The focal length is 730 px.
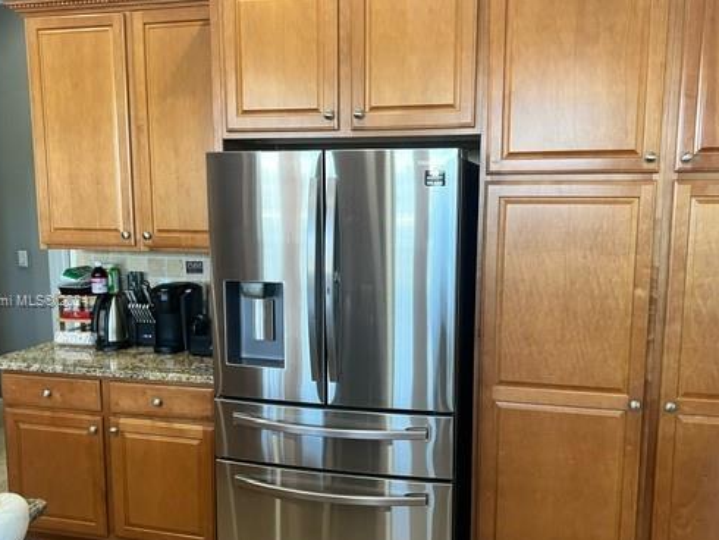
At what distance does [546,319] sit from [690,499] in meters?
0.76

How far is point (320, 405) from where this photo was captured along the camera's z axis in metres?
2.46

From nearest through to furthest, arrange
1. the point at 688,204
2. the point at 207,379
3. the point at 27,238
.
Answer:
the point at 688,204
the point at 207,379
the point at 27,238

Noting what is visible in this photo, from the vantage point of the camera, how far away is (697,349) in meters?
2.35

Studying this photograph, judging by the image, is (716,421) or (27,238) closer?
(716,421)

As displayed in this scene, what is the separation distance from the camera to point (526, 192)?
243cm

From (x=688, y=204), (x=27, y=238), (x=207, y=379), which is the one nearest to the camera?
(x=688, y=204)

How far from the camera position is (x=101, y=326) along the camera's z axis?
10.5 ft

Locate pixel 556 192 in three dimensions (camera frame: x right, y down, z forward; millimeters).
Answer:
(644, -250, 2408)

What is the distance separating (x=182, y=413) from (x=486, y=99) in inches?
63.4

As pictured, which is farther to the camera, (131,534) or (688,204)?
(131,534)

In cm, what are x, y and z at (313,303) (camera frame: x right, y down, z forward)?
(-15, 11, 242)

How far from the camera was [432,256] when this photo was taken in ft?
7.66

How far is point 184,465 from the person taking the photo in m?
2.83

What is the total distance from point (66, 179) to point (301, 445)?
1601mm

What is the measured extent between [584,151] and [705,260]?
509mm

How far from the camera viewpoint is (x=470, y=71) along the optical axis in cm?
241

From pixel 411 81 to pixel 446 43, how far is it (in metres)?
0.16

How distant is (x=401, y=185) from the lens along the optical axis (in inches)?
91.7

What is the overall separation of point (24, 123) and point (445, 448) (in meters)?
3.73

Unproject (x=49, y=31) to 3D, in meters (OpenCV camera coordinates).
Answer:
(-1.30, -1.00, 3.10)

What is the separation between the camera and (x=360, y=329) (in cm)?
240
